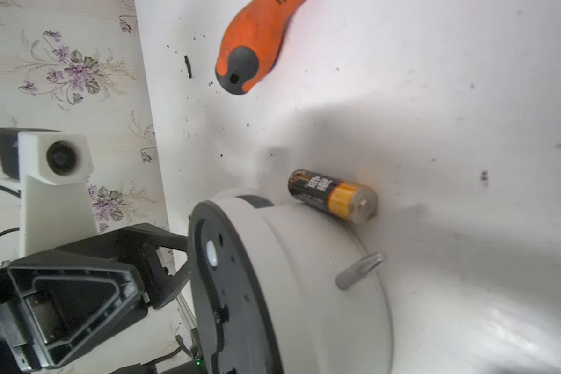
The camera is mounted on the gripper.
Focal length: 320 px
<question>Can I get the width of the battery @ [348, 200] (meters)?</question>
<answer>Around 0.013 meters, I'd say.</answer>
